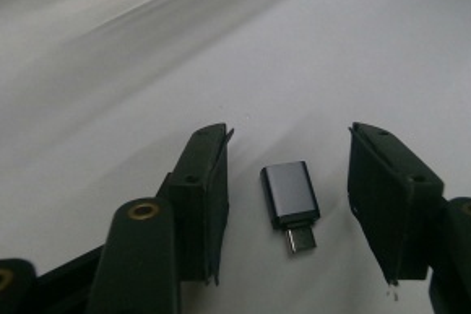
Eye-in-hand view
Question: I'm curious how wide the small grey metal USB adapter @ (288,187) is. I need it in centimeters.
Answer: 1.5 cm

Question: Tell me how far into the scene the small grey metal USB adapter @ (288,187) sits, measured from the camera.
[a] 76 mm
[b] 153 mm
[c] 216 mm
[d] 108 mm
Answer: [d]

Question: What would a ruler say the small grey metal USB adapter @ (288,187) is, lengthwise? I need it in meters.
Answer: 0.026 m

